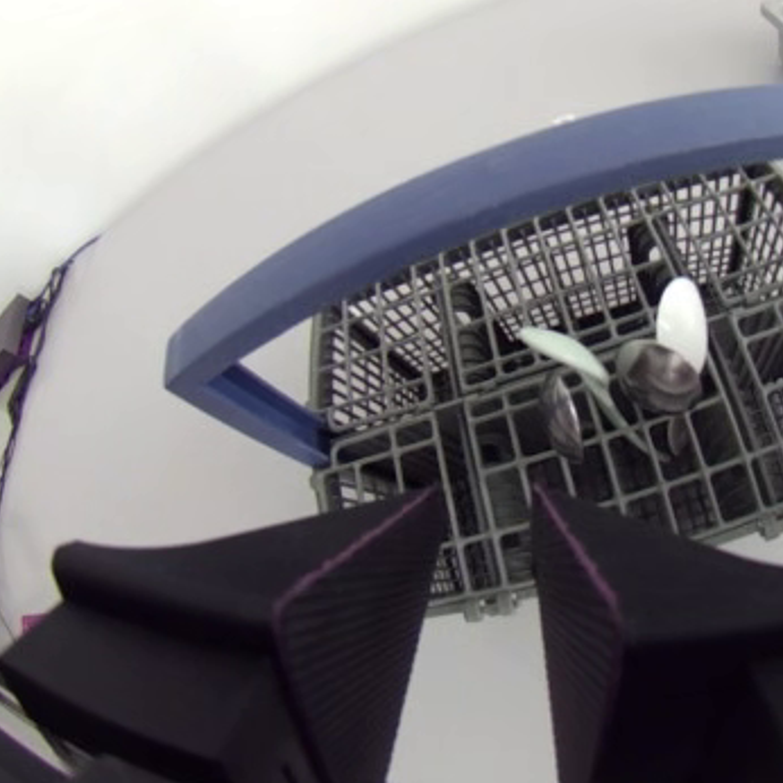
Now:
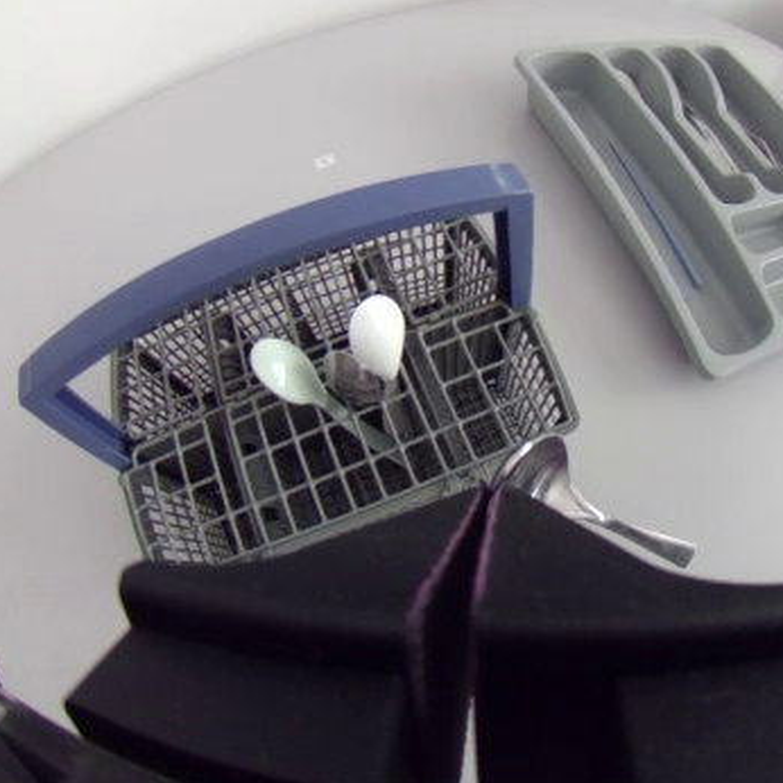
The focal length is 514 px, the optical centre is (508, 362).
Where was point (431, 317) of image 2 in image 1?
[746, 299]
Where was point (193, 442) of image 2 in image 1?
[415, 443]
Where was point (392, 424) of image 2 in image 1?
[695, 440]
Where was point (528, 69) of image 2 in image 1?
[778, 17]
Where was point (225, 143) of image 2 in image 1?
[443, 107]
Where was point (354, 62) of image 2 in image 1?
[576, 20]
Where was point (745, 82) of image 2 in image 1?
out of view
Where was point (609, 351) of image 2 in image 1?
out of view
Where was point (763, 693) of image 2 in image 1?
on the gripper
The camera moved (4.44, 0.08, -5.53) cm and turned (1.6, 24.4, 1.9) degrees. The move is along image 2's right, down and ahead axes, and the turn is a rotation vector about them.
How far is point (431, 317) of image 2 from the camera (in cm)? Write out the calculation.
In image 1: (746, 299)
Lens distortion: too large to triangulate
Estimated depth ≈ 24.3 cm
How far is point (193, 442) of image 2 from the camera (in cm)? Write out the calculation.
In image 1: (415, 443)
Lens distortion: too large to triangulate
Estimated depth ≈ 21.0 cm
